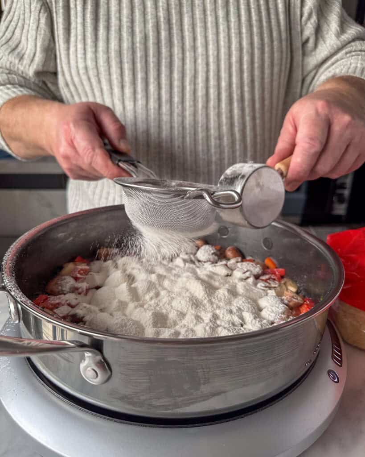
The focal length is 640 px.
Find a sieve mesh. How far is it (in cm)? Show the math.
Position in the image: (167, 211)
Edge pixels: (124, 203), (214, 220)
Size in pixels = sqrt((214 - 124)^2 + (220 - 203)^2) = 92 px
Real size ≈ 9.3 cm
Distance from the camera = focal length * real size / size in pixels = 640 * 9.3 / 92 = 64.7 cm
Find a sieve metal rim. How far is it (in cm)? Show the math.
Position in the image: (159, 189)
Edge pixels: (114, 181), (218, 189)
Size in pixels = sqrt((218 - 114)^2 + (189 - 181)^2) = 104 px
Real size ≈ 10.2 cm
Distance from the camera = focal length * real size / size in pixels = 640 * 10.2 / 104 = 62.8 cm
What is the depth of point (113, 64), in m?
0.783
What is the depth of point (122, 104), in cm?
81.2
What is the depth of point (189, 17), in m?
0.777
